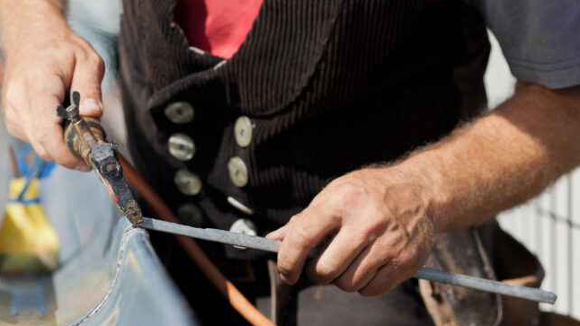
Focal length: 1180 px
Input: What's the end-to-end length of the metal solder rod? Say it as you would aloud.
Output: Thirty-one centimetres
